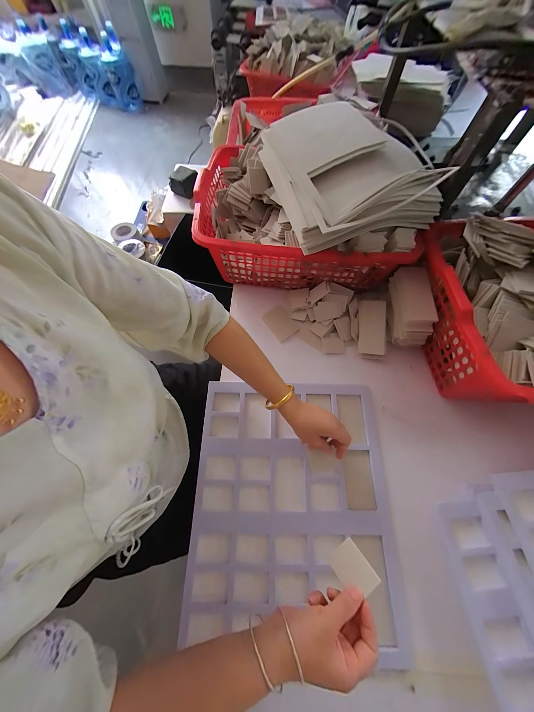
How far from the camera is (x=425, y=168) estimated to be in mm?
424

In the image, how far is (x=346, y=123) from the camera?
0.434m

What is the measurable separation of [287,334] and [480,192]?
29.27 inches

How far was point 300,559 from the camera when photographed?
38.1 cm

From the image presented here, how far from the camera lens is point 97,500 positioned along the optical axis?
0.642 ft

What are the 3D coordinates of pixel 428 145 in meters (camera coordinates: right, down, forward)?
(0.533, -0.694, 0.752)

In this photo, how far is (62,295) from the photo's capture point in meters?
0.191

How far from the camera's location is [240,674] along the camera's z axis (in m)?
0.232

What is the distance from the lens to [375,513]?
1.345ft

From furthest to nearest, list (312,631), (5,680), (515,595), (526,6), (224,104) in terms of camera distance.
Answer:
(224,104) → (526,6) → (515,595) → (312,631) → (5,680)

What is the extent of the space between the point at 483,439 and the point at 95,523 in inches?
23.82

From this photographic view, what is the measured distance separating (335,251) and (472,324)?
0.265 metres

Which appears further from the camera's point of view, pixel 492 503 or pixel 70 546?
pixel 492 503

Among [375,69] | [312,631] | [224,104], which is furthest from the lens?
[224,104]

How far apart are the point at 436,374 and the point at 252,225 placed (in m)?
0.563

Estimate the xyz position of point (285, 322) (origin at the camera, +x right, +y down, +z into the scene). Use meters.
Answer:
(0.047, -0.084, 0.567)

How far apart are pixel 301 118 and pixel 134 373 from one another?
1.854 feet

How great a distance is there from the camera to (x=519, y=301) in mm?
401

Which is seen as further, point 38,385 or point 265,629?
point 265,629

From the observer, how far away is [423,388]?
1.642 feet

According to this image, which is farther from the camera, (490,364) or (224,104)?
(224,104)

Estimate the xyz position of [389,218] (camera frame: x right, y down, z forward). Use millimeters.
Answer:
(224, -250, 416)

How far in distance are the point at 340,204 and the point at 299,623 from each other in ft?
1.901
